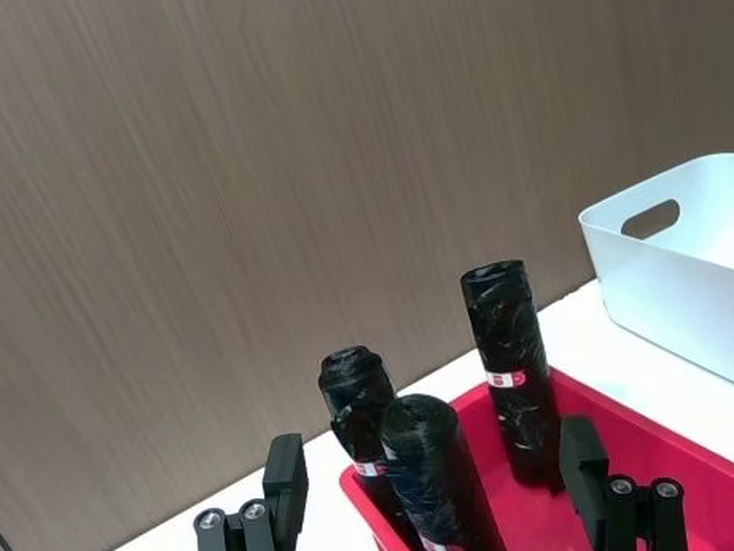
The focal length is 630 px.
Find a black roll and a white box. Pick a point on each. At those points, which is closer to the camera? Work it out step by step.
Black roll: at (433, 478), depth: about 29.7 cm
White box: at (717, 289), depth: about 46.2 cm
Compare the depths: 29.7 < 46.2
Closer to the camera: black roll
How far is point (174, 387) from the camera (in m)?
0.54
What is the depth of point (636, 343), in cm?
59.3
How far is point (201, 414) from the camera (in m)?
0.55
